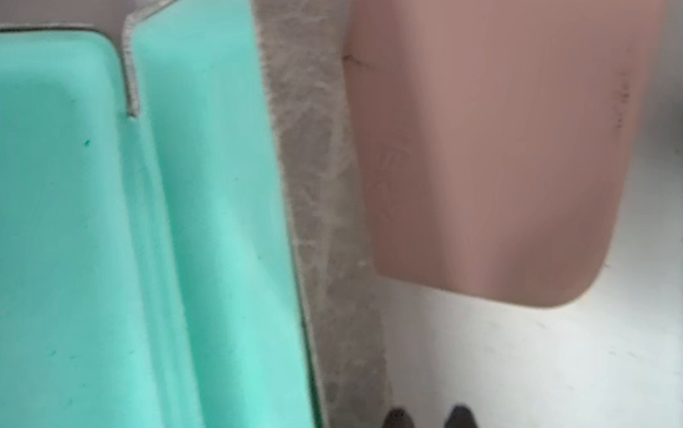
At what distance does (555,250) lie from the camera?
124 mm

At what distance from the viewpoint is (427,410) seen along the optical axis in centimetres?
16.5

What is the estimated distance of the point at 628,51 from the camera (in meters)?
0.112

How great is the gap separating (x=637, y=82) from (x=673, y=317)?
0.244 ft

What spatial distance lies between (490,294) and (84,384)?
89 millimetres

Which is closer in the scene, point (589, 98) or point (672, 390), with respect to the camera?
point (589, 98)

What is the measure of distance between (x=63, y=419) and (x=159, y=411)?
0.72 inches

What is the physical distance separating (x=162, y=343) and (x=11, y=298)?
0.031 m

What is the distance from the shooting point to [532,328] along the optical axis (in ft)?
0.518

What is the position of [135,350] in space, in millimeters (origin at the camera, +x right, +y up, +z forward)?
(-44, -27, 137)

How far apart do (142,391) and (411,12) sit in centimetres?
9.8

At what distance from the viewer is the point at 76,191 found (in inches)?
5.08

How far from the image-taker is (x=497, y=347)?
0.160 metres

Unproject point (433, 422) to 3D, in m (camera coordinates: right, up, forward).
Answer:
(0.027, -0.053, 0.165)

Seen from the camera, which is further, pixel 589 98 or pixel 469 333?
pixel 469 333

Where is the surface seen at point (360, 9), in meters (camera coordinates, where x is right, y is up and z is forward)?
(0.004, 0.041, 0.117)

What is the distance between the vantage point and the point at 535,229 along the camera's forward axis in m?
0.123

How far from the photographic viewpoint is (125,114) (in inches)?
5.00

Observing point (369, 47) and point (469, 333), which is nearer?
point (369, 47)

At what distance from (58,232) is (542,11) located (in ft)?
0.367

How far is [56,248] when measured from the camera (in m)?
0.129
